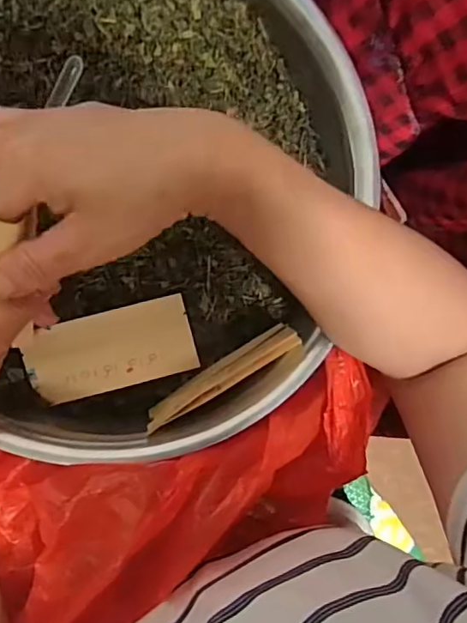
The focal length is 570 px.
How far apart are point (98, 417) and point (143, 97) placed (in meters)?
0.210

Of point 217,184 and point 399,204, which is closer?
point 217,184

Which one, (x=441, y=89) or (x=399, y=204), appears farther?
(x=399, y=204)

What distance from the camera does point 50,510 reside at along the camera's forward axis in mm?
316

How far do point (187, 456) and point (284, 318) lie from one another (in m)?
0.123

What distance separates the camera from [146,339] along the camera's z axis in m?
0.380

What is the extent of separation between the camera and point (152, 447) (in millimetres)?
343

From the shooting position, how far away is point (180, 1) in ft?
1.259

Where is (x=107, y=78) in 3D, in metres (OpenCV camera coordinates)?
(-0.082, -0.149, 0.386)

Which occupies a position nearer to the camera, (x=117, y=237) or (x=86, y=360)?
(x=117, y=237)

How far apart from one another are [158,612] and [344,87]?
351 mm

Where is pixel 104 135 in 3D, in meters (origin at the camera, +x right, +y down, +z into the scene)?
(-0.055, -0.074, 0.250)

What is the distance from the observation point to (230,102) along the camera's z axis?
15.35 inches

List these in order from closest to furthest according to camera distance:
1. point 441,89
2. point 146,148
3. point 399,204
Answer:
point 146,148 < point 441,89 < point 399,204

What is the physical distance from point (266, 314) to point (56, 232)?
0.178 meters

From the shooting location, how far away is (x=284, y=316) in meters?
0.405

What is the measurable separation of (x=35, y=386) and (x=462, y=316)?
26.7 cm

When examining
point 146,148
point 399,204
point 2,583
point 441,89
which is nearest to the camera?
point 146,148

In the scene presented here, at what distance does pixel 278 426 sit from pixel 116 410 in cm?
11.6

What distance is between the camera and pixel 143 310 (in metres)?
0.382

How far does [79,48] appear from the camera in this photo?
15.38 inches

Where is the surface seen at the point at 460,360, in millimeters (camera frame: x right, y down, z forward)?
(133, 30, 335)

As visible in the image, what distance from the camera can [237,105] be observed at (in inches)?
15.53
